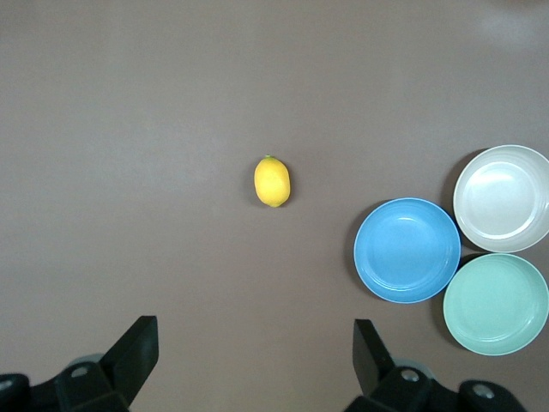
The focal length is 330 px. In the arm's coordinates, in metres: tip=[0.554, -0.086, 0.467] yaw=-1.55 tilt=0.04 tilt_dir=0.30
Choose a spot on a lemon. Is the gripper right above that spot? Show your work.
Lemon: pixel (271, 176)
Going straight down, the gripper lands at: (275, 230)
Offset right in the picture ≈ -0.003 m
Offset up in the picture ≈ 0.099 m
Picture right, in the arm's axes = (cos(yaw), sin(yaw)) = (cos(-1.55), sin(-1.55)) = (0.021, -1.000)
Picture up, in the arm's axes = (-sin(yaw), cos(yaw)) = (1.000, 0.021)
Move = offset right × picture right + offset up × picture up = -0.003 × (0.021, -1.000) + 0.099 × (1.000, 0.021) = (0.099, 0.005) m
Goal = tip + move = (0.554, -0.086) + (0.099, 0.005) = (0.653, -0.081) m
Distance to move = √(0.099² + 0.005²) = 0.099 m
Lined up (within 0.02 m)? 0.099 ≥ 0.02, so no
